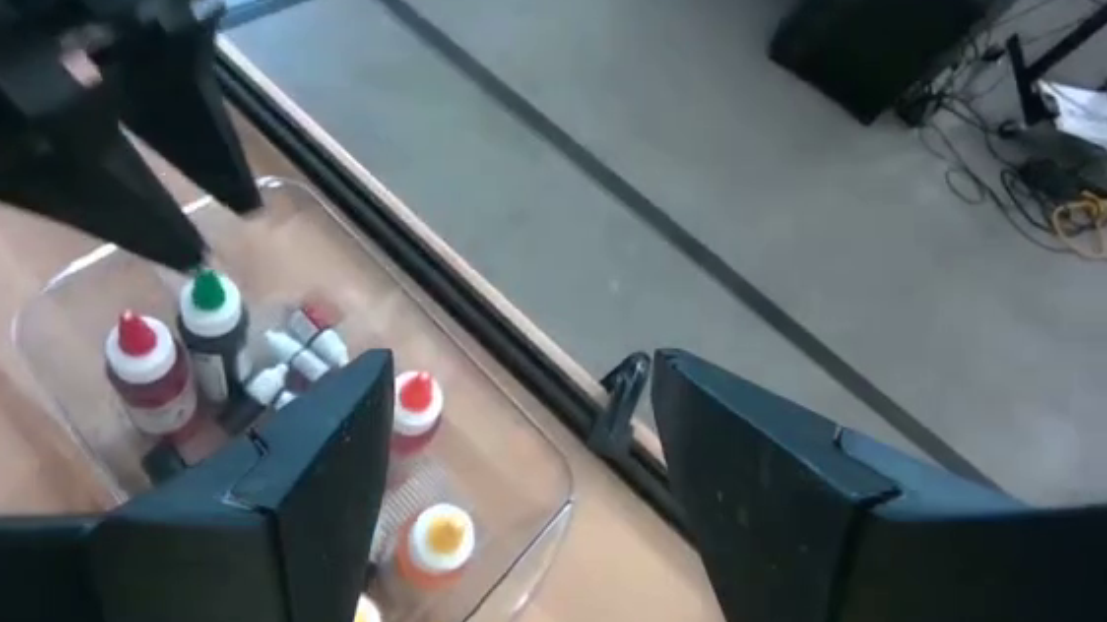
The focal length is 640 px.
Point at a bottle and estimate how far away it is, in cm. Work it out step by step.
Pixel: (211, 306)
Opposite edges: (183, 337), (247, 333)
Span in pixels = sqrt((247 - 183)**2 + (337 - 333)**2) = 64 px
Physical span ~ 3.0 cm
Depth = focal length * physical span / span in pixels = 640 * 3.0 / 64 = 30.0 cm
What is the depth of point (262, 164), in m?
0.48
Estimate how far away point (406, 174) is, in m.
1.60
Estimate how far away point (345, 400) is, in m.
0.08
